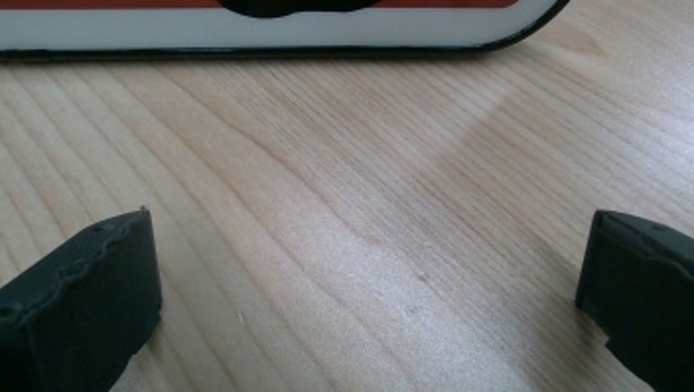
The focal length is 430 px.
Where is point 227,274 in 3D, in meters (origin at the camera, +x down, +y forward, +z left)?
(0.018, 0.097, 0.027)

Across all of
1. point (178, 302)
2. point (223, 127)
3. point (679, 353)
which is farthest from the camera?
point (223, 127)

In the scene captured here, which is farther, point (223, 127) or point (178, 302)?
point (223, 127)

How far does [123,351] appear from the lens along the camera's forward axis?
0.223 ft

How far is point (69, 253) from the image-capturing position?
6.0cm

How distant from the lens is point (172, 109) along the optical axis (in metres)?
0.118

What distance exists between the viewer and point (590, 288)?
0.278 ft

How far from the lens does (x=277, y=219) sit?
104 mm

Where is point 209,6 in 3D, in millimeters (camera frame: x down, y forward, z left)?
(-49, 110, 36)

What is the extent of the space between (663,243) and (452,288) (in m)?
0.041

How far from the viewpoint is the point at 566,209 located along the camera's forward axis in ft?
0.352

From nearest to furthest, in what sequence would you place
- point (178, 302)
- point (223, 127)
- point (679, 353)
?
point (679, 353), point (178, 302), point (223, 127)

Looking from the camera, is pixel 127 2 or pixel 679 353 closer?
pixel 679 353

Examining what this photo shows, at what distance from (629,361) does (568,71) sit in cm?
8.5

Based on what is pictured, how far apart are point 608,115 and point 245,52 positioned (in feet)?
0.339

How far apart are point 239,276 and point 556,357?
7.1 centimetres

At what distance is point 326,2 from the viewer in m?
0.111

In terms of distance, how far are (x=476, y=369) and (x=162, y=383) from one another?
0.065m

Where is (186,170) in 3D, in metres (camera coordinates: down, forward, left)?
(-0.007, 0.109, 0.042)

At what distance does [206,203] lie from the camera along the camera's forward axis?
0.345 feet

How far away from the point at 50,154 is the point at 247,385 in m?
0.080

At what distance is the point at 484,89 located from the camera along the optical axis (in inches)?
4.88

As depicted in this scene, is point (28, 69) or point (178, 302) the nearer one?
point (178, 302)
